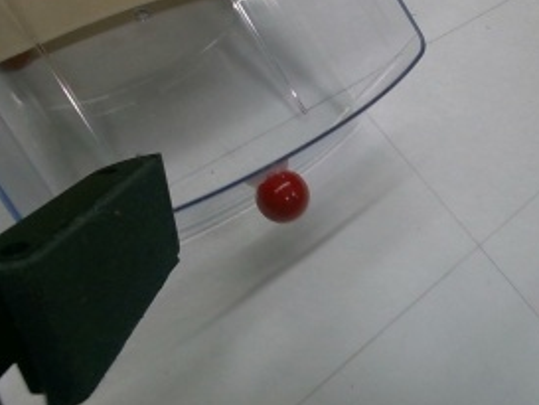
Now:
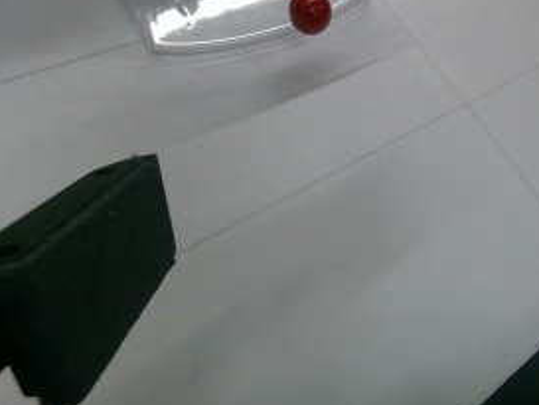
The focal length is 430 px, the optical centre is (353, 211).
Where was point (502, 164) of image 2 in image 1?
[527, 320]
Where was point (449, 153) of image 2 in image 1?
[464, 317]
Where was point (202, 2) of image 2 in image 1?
hidden
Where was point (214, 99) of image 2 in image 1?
[178, 300]
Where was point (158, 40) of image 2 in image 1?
hidden
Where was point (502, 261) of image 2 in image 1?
out of view
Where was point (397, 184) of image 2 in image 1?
[407, 376]
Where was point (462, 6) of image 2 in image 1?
[465, 109]
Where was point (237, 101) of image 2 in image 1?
[207, 297]
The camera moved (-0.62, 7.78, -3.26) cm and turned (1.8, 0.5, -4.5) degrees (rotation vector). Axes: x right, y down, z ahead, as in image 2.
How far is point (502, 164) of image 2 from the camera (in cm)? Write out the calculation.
Same point in image 1: (527, 320)
Lens distortion: small
With the camera's turn undone = (527, 320) rotated by (-1.8, -0.5, 4.5) degrees = (515, 347)
Parallax in y = 347 - 164 = 183 px
Pixels from centre = 347 - 211 = 136 px
Depth = (focal length × move down - pixels from centre × move ahead) / parallax = (430 × 7.78 - 136 × (-3.26)) / 183 = (3345.4 - (-443.36)) / 183 = 3788.76 / 183 = 20.7 cm
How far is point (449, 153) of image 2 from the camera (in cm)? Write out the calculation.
Same point in image 1: (464, 317)
Lens distortion: small
With the camera's turn undone = (464, 317) rotated by (-1.8, -0.5, 4.5) degrees = (452, 340)
Parallax in y = 340 - 153 = 187 px
Pixels from centre = 340 - 211 = 129 px
Depth = (focal length × move down - pixels from centre × move ahead) / parallax = (430 × 7.78 - 129 × (-3.26)) / 187 = (3345.4 - (-420.54)) / 187 = 3765.94 / 187 = 20.1 cm
